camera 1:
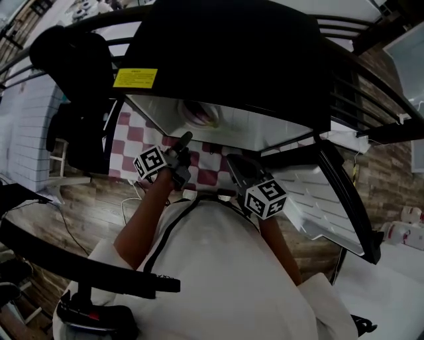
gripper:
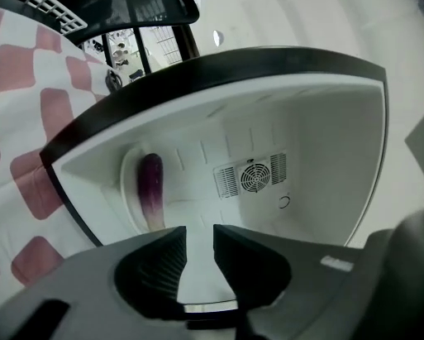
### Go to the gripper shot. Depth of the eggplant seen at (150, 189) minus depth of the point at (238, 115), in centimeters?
-7.2

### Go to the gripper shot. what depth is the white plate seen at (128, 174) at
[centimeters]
19.4

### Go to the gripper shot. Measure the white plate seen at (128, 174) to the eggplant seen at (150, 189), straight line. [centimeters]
4.8

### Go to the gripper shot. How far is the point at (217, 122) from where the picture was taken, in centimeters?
28.0

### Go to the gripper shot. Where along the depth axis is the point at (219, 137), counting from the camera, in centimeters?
29.4

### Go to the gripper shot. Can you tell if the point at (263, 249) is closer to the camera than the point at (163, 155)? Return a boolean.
true

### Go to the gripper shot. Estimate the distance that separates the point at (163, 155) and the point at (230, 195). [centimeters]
21.4

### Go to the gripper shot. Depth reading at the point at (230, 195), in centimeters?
35.9

